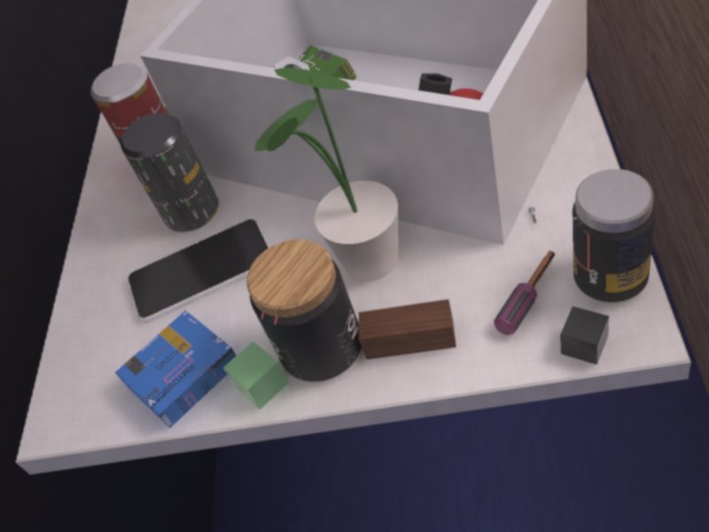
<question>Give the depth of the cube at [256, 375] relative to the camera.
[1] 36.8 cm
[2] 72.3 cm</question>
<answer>[2]</answer>
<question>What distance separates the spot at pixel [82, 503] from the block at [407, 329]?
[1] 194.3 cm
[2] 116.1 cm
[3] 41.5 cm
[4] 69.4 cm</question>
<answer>[4]</answer>
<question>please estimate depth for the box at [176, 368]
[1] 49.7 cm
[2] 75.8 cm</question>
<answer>[2]</answer>
